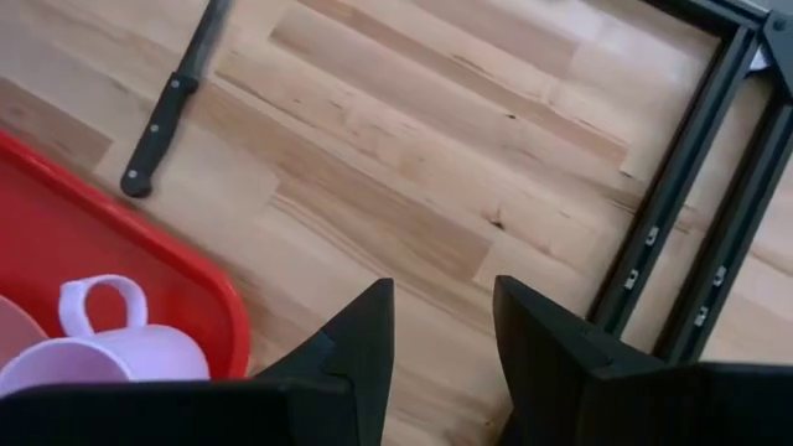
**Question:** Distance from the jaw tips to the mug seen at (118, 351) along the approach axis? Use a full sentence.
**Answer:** Measured along the approach axis, the fingertips are short of the mug seen at (118, 351) by 8.3 cm.

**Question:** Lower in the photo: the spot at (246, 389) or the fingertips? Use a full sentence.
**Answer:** In the photo, the spot at (246, 389) appears lower than the fingertips.

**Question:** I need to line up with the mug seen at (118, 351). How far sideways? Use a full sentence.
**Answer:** The left/right gap between the gripper fingers and the mug seen at (118, 351) measures 16.6 cm left.

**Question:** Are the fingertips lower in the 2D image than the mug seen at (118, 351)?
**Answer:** No.

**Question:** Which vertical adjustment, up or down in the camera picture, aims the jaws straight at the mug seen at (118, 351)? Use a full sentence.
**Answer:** In the camera picture, the jaws need to travel toward the mug seen at (118, 351) by going down.

